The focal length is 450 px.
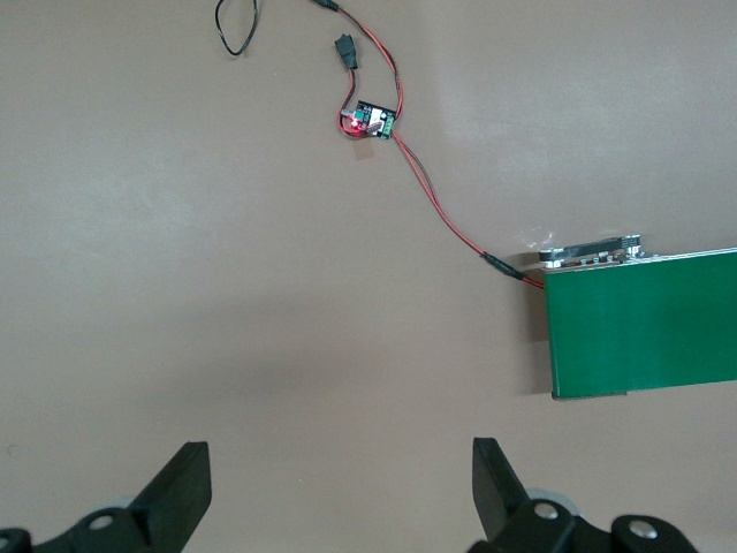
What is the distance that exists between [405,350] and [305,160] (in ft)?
0.916

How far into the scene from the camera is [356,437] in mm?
620

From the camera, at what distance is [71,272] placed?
2.006 feet

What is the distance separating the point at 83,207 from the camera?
596 millimetres

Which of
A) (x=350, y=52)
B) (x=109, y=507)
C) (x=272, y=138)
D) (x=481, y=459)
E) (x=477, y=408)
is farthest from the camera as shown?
(x=477, y=408)

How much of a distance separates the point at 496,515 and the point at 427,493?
1.835 ft

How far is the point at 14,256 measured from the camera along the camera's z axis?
24.12 inches

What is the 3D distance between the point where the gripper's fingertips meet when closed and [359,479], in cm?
51.5

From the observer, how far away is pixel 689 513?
1.981ft

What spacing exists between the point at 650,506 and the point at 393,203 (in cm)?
54.1

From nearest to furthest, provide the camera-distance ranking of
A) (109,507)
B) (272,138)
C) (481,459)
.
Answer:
(109,507), (481,459), (272,138)

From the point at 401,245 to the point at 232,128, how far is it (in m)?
0.263

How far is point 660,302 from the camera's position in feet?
1.622

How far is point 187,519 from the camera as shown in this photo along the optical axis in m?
0.131

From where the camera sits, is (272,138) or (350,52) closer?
(350,52)

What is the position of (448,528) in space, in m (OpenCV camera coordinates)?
(0.109, 0.352, 0.632)

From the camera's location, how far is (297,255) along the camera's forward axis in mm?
586

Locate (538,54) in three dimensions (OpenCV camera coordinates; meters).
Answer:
(0.198, -0.270, 0.528)

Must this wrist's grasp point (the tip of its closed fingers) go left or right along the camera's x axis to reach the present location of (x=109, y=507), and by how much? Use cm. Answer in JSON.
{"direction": "left", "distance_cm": 5.5}

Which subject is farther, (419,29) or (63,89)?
(63,89)

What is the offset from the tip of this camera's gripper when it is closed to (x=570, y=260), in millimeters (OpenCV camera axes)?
(235, -86, 339)

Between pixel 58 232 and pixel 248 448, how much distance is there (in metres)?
0.397

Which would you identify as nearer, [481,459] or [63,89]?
[481,459]

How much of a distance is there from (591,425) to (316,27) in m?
0.623

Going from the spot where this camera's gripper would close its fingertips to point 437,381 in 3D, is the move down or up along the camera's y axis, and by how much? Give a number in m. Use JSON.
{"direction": "down", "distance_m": 0.073}

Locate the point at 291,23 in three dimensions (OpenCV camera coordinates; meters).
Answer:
(-0.098, -0.315, 0.541)

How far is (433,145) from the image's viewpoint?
55.3 centimetres
